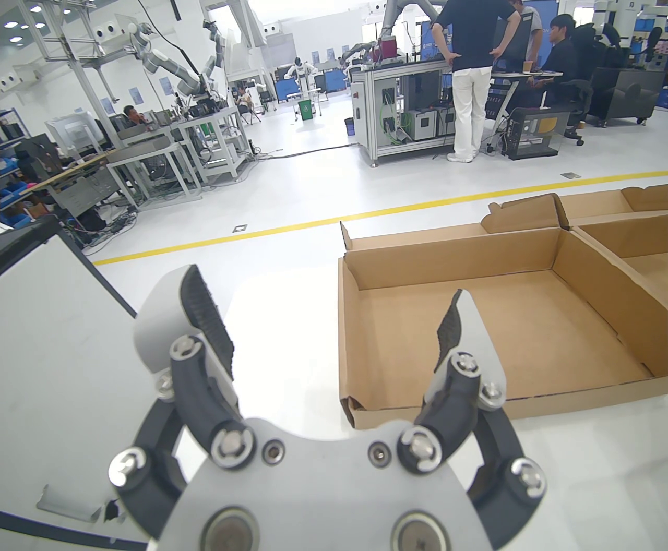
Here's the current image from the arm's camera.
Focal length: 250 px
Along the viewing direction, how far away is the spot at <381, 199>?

The camera is 2.3 m from the spot at <381, 199>.

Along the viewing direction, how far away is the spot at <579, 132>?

The camera is 2.8 m from the spot at <579, 132>.

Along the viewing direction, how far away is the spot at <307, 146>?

The camera is 3.9 m from the spot at <307, 146>.

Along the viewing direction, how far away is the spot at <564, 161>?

The camera is 2.3 m from the spot at <564, 161>.

